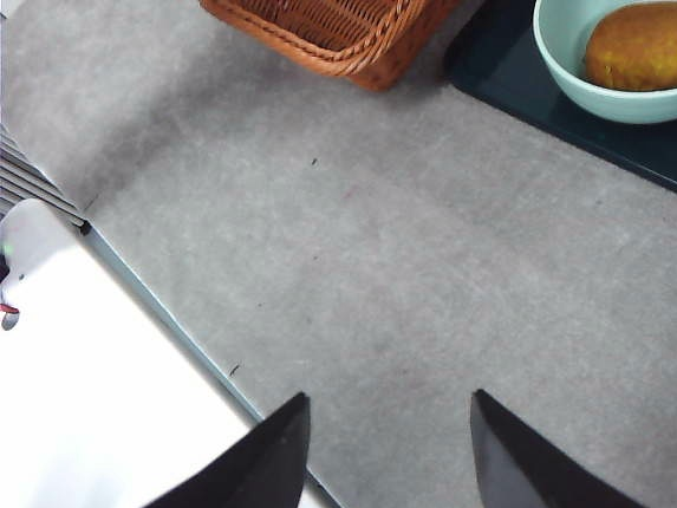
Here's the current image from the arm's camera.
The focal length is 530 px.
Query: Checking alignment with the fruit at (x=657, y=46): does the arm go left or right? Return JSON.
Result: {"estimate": "right"}
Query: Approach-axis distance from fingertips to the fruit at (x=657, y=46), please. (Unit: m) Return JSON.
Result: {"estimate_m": 0.196}
